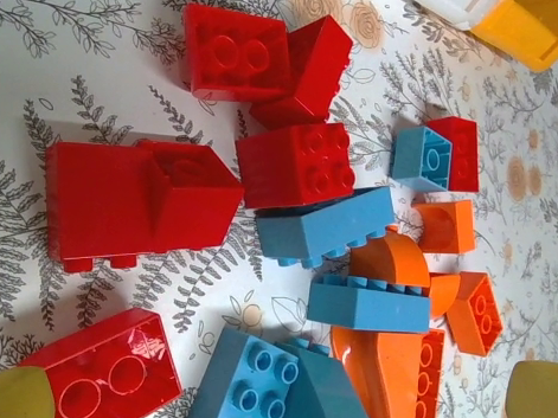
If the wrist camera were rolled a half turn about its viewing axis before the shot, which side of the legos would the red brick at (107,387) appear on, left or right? right
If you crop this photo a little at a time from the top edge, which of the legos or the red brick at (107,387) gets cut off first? the legos
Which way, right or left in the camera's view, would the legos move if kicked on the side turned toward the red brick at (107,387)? right
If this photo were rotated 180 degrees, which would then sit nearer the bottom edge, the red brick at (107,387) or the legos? the legos
